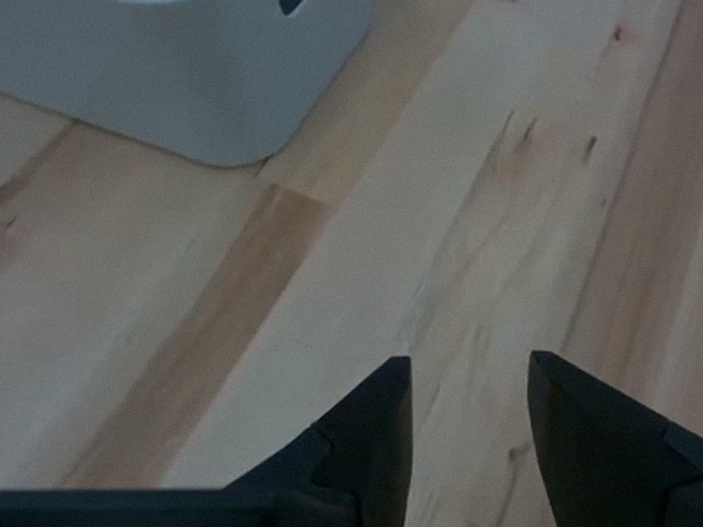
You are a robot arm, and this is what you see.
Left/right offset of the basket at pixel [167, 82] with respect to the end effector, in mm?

92 mm to the left

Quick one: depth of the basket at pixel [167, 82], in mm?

184 mm

